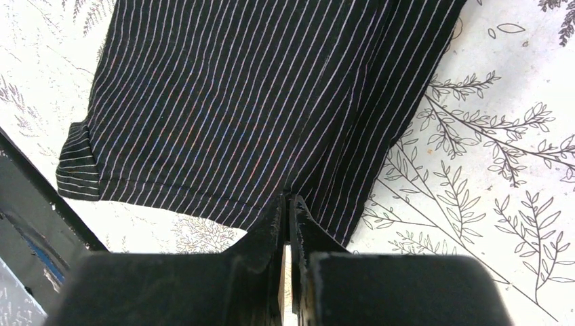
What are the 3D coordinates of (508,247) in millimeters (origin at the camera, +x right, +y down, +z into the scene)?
(99, 37, 132)

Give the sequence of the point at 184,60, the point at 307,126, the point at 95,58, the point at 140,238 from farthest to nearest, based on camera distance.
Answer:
the point at 140,238 > the point at 95,58 > the point at 184,60 > the point at 307,126

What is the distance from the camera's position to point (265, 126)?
160mm

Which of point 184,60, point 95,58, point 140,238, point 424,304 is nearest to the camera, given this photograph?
point 424,304

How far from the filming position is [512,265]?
13.3 centimetres

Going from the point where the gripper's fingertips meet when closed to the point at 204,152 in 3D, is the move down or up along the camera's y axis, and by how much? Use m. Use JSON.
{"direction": "up", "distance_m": 0.027}

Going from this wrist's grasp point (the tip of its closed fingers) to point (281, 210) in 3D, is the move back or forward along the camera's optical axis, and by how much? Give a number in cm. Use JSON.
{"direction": "back", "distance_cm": 3.0}

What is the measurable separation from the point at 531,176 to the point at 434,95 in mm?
53

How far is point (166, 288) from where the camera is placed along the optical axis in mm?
32

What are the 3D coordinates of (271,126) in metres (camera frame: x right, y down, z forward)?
(-0.010, -0.021, 0.158)

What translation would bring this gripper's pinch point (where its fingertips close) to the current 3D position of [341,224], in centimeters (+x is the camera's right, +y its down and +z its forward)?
(2.8, 1.3, 0.8)

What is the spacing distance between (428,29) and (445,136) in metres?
0.047

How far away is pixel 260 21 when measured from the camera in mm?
150

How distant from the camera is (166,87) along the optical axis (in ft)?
0.582

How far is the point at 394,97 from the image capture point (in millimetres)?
135

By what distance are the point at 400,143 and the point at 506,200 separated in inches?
2.03

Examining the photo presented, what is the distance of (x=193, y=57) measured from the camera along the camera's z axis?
169 millimetres

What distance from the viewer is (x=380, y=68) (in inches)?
5.30

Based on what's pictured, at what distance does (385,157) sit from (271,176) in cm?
6.1

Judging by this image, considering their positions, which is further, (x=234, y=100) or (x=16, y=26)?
(x=16, y=26)

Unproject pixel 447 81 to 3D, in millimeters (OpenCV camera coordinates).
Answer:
(69, -37, 128)

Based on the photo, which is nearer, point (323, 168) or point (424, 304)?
point (424, 304)

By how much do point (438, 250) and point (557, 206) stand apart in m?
0.051

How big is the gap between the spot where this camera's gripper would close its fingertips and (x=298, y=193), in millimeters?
7

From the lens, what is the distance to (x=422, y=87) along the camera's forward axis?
0.428 ft

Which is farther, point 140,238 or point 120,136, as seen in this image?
point 140,238

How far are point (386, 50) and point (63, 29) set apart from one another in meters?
0.227
